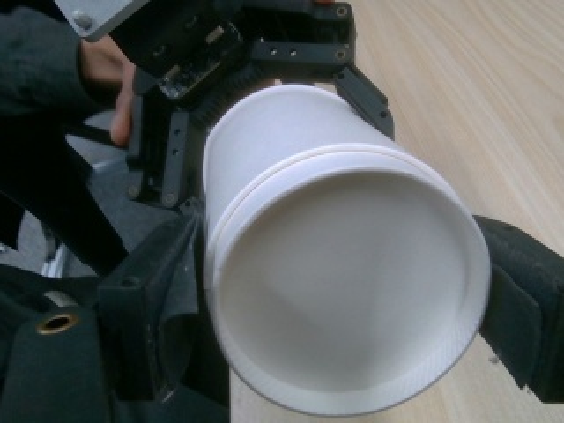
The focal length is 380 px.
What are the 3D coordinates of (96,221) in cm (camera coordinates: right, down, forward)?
(-23.3, 1.2, 48.7)

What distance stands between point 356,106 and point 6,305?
31.5 centimetres

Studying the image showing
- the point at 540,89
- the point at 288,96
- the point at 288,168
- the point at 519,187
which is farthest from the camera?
the point at 540,89

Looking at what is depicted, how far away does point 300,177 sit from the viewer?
0.222 feet

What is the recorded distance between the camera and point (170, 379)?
0.239ft

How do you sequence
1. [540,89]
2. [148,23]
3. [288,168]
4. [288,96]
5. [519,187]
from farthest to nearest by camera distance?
[540,89]
[519,187]
[148,23]
[288,96]
[288,168]

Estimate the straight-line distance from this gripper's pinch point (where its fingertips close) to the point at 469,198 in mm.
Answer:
164

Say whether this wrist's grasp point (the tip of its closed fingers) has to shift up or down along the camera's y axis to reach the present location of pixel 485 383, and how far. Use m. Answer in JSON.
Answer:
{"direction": "down", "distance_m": 0.075}

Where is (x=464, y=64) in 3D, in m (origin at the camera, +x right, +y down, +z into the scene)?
(0.153, -0.124, 0.315)

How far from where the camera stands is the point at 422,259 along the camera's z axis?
0.252 feet

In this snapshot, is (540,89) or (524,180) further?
(540,89)

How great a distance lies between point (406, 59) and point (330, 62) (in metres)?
0.204

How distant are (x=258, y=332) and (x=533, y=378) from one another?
5.4 centimetres

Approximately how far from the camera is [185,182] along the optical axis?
0.179 metres

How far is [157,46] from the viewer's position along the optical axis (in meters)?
0.171

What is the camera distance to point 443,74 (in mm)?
315

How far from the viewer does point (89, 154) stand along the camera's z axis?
152.0 cm

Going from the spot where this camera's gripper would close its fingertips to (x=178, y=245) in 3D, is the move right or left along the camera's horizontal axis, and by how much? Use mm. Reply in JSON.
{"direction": "left", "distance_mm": 35}

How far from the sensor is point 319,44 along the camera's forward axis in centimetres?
17.6

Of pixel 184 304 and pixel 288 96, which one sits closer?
pixel 184 304

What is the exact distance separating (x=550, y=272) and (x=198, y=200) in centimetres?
15.0

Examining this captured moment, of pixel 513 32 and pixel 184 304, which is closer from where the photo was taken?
pixel 184 304

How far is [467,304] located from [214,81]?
0.151 metres

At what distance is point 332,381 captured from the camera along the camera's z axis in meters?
0.084

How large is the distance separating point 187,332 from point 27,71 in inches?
11.48

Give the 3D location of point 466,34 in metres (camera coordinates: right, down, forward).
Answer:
(0.166, -0.159, 0.337)

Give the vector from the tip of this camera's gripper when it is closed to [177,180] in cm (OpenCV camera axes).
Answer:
(-6.1, -2.1, 6.5)
